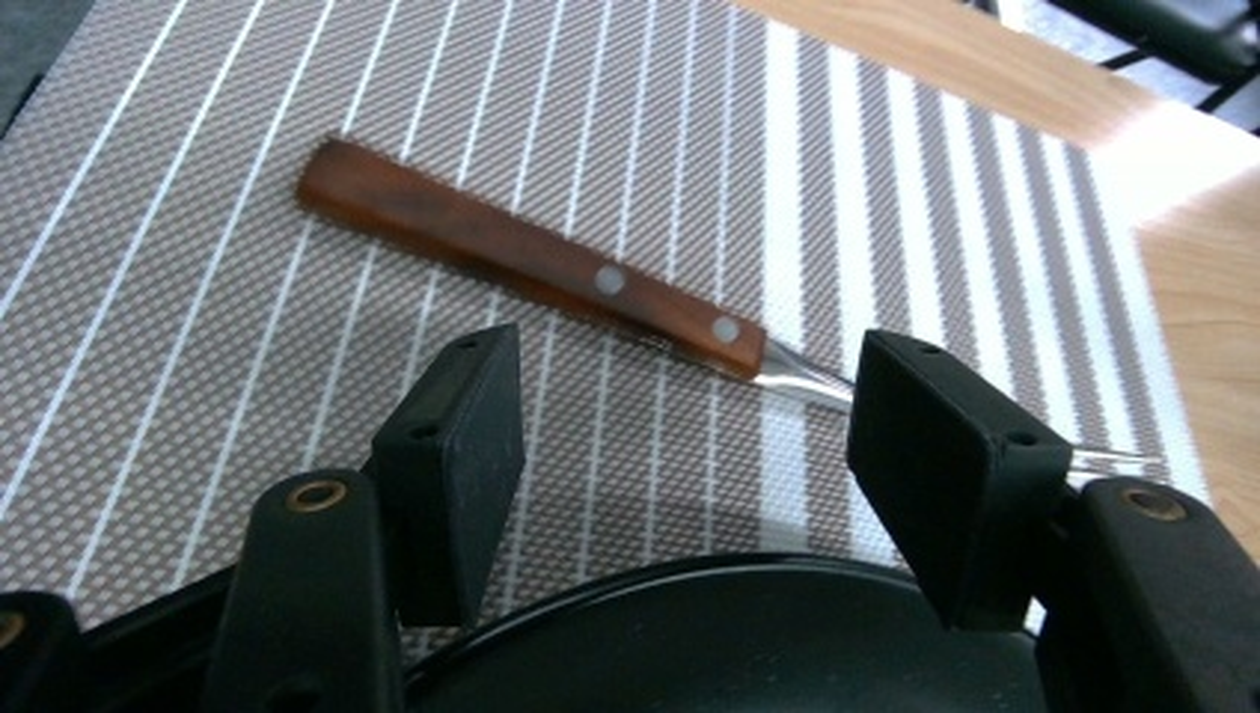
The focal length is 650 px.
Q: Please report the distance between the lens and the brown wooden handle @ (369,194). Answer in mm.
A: Looks like 126 millimetres.
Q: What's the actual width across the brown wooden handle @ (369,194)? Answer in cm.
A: Somewhere near 1.4 centimetres.
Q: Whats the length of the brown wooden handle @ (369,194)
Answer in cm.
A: Roughly 10.0 centimetres at its longest.
